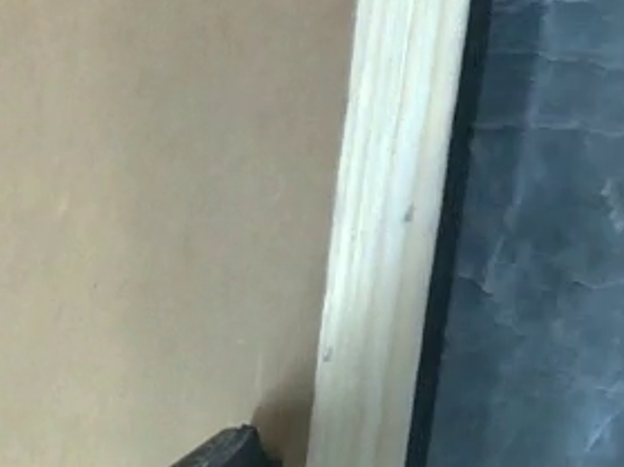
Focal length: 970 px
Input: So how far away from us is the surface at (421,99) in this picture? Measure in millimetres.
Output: 141mm.
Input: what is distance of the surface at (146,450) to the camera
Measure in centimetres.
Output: 16.6cm.
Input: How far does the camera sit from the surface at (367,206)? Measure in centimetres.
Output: 14.5cm.
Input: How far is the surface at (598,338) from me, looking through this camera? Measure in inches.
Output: 5.7in.
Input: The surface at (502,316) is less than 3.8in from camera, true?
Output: No.
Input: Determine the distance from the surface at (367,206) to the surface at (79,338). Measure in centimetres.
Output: 5.5cm.
